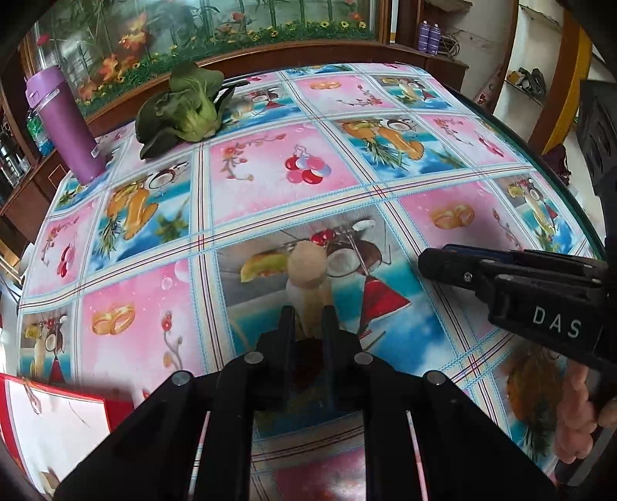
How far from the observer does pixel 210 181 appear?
20.0 cm

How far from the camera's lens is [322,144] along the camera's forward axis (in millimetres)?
221

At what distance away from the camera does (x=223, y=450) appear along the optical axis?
0.131 ft

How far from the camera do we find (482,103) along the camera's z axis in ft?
2.72

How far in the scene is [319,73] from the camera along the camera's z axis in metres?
0.33

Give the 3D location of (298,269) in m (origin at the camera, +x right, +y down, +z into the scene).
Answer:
(-0.004, 0.009, 0.137)

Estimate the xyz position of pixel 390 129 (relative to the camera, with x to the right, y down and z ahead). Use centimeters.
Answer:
(10.1, -15.0, 24.3)

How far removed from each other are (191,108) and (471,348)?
32.8 centimetres

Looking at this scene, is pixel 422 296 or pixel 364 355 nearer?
pixel 364 355

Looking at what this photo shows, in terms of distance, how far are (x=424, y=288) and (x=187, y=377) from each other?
13.9 centimetres

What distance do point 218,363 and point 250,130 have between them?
24.5 cm

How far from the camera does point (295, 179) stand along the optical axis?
194 millimetres

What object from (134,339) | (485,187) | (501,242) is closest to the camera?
(134,339)

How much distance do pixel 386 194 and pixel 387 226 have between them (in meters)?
0.03

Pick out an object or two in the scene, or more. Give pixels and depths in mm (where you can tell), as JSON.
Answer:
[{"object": "green bok choy", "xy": [185, 112], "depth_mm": 199}, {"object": "pale chunk", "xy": [310, 303], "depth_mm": 131}, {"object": "dark red date", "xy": [306, 362], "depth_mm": 119}, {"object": "red-rimmed white tray", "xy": [115, 408]}, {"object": "purple bottle", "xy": [62, 123]}]

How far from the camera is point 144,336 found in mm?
125

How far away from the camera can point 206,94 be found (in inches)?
8.34

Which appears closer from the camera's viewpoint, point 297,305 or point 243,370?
point 243,370
